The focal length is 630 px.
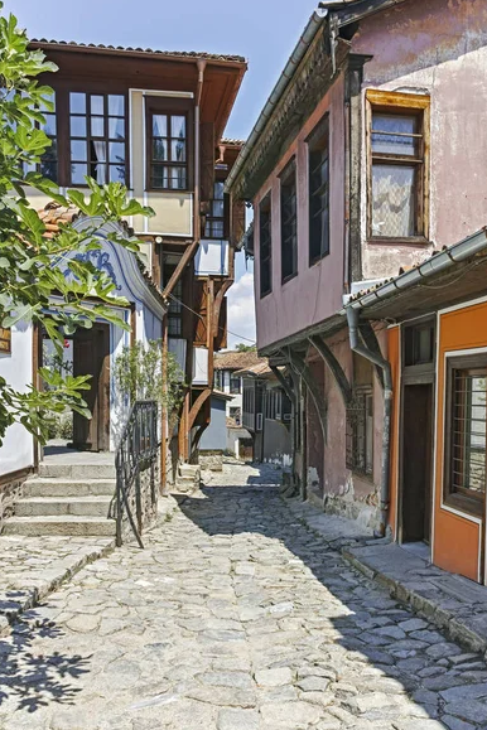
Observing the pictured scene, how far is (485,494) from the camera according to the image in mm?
5361

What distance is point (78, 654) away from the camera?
4.21 metres

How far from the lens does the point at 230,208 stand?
16651 millimetres

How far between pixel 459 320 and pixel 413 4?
4.13 m

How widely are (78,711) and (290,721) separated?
1138 mm

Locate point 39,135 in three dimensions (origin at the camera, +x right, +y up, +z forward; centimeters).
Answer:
(-90, 102, 281)

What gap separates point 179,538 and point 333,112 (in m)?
5.81

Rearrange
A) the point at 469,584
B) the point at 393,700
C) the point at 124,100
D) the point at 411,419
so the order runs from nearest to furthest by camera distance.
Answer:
the point at 393,700 < the point at 469,584 < the point at 411,419 < the point at 124,100

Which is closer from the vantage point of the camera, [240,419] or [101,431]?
[101,431]

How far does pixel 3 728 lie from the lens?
325 centimetres

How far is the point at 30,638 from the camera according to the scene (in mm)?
4447

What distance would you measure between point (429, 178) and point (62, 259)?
564 centimetres

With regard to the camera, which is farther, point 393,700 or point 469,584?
point 469,584

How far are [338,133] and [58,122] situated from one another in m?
6.73

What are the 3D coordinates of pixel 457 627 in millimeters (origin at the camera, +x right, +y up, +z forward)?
(1503, -1844, 4462)

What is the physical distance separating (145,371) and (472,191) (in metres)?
5.22

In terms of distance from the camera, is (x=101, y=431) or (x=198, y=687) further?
(x=101, y=431)

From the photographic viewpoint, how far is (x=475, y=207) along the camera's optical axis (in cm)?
760

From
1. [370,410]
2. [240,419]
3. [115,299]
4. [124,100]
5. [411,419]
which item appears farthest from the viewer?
[240,419]

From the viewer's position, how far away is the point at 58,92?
11.9 m

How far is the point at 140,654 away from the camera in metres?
4.27

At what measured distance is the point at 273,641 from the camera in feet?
15.1

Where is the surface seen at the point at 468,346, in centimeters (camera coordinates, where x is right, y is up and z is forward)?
(201, 17, 566)
